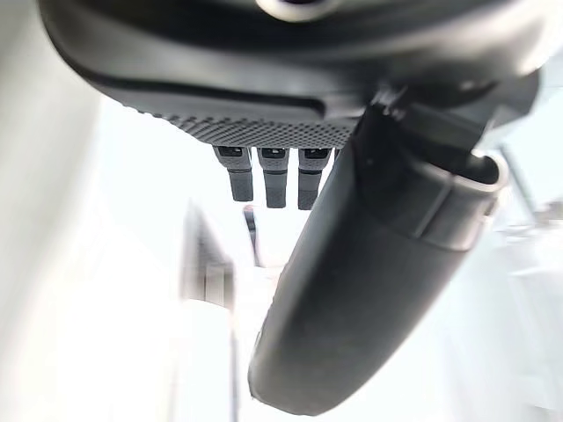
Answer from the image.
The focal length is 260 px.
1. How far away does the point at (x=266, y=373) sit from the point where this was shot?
3.3 in
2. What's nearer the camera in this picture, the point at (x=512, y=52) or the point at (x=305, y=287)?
the point at (x=512, y=52)
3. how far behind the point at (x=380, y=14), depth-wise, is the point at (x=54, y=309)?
2.1 in
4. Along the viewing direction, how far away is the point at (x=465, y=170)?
1.9 in
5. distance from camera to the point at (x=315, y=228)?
2.4 in
